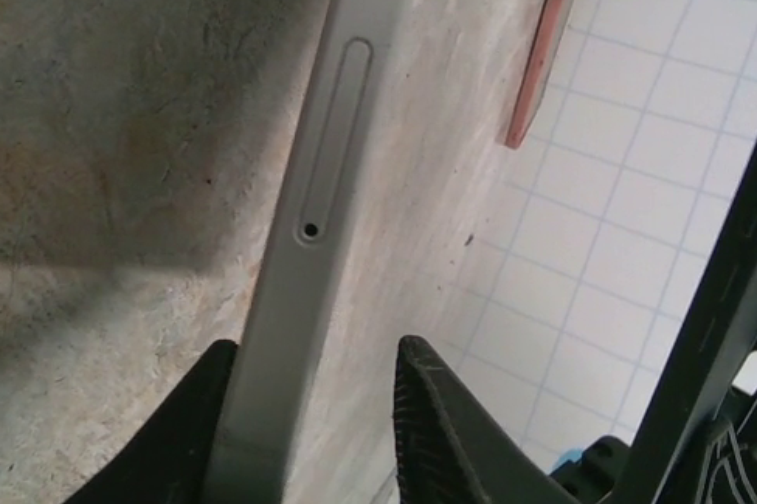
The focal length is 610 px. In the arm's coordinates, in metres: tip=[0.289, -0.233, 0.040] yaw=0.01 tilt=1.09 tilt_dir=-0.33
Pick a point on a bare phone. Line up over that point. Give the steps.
Bare phone: at (329, 131)
Spot straight below the gripper: (155, 287)
Error right in the image ≈ 0.009 m
Error up in the image ≈ 0.043 m
Image right, in the arm's axes = (cos(yaw), sin(yaw)) = (cos(0.01), sin(0.01)) = (1.000, 0.010)
Image up, in the arm's axes = (-sin(yaw), cos(yaw)) = (-0.010, 1.000)
Move = error right × image right + error up × image up = 0.009 × (1.000, 0.010) + 0.043 × (-0.010, 1.000) = (0.009, 0.043) m
Goal = tip + move = (0.289, -0.233) + (0.009, 0.043) = (0.298, -0.190) m
Distance to move = √(0.009² + 0.043²) = 0.044 m
Lined up before the move (within 0.02 m)? 0.044 ≥ 0.02, so no
